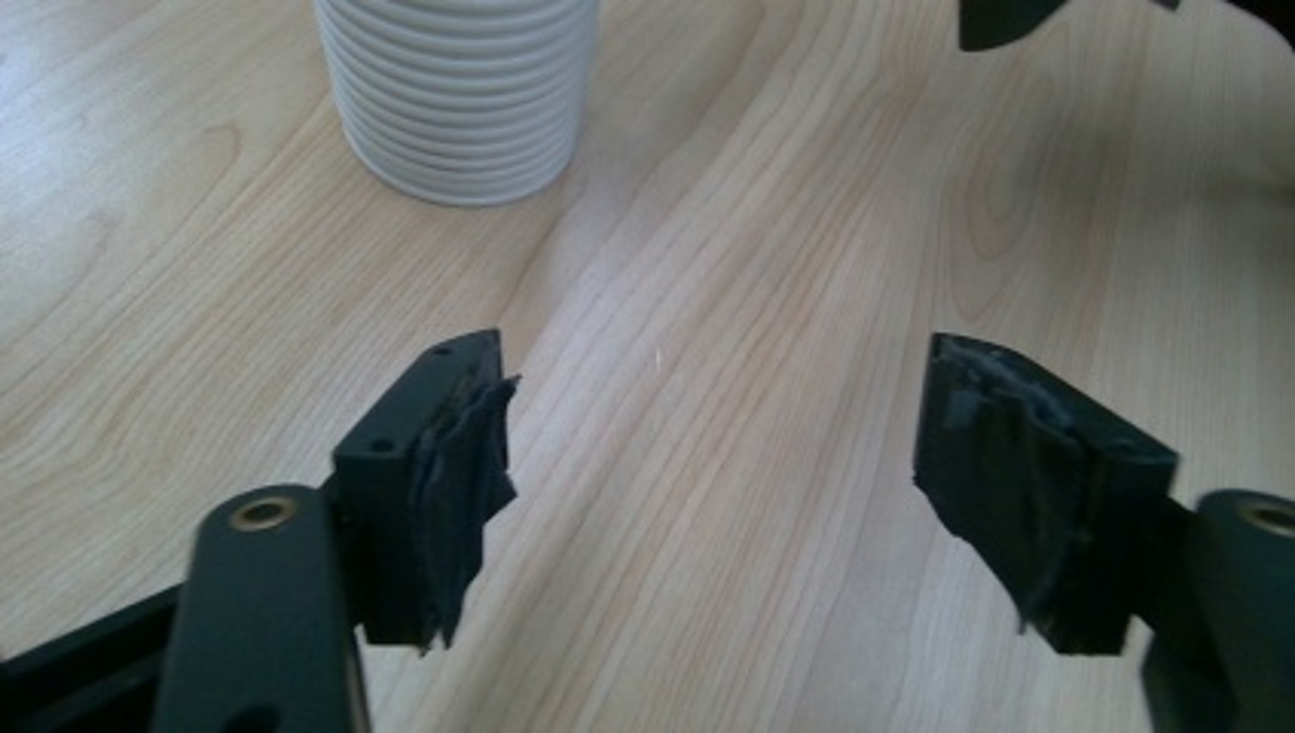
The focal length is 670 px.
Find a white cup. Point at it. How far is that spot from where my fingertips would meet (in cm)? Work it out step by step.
Where the fingertips would meet: at (703, 410), depth ≈ 11.4 cm
White cup: at (459, 71), depth ≈ 15.7 cm
Ahead = object depth − fingertip depth = 15.7 − 11.4 = 4.3 cm
Right of the fingertips ≈ -5.4 cm
Down from the fingertips ≈ -7.8 cm
Total distance = √(ahead² + right² + down²) = √(4.3² + (-5.4)² + (-7.8)²) = 10.4 cm
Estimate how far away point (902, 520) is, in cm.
17.9
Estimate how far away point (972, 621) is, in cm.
17.0
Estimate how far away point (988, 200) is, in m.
0.25
